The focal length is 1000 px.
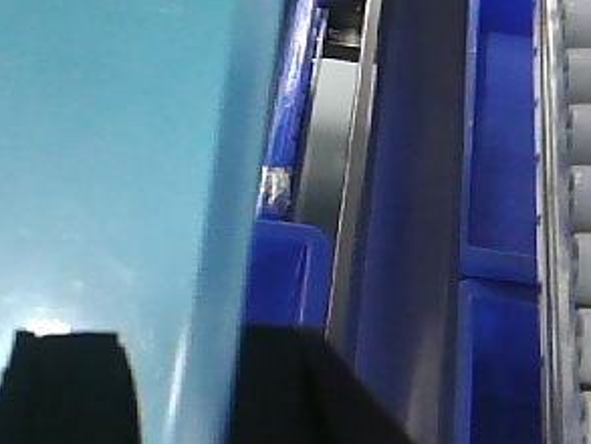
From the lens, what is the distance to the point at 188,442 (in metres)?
0.088

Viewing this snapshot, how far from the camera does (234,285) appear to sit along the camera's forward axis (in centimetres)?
9.9

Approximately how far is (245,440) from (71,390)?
0.018 meters

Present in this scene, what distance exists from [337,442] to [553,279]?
0.376 meters

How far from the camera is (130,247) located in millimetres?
222

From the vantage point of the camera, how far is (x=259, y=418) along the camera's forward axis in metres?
0.098

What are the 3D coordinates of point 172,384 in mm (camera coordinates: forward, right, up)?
(228, -28, -37)

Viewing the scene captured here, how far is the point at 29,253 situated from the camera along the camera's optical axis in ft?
0.698

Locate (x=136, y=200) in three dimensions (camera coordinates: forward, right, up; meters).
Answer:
(0.221, -0.036, 0.004)

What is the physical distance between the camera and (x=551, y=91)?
51.4 centimetres

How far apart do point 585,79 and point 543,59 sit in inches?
1.05

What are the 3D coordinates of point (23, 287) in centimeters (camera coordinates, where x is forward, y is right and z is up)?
(21.4, -5.9, -1.5)

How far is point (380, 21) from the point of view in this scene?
1.523 ft

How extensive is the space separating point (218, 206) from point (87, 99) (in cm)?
11.7

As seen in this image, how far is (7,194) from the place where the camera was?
209 millimetres

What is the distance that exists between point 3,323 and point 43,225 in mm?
24

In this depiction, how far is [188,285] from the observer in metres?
0.228
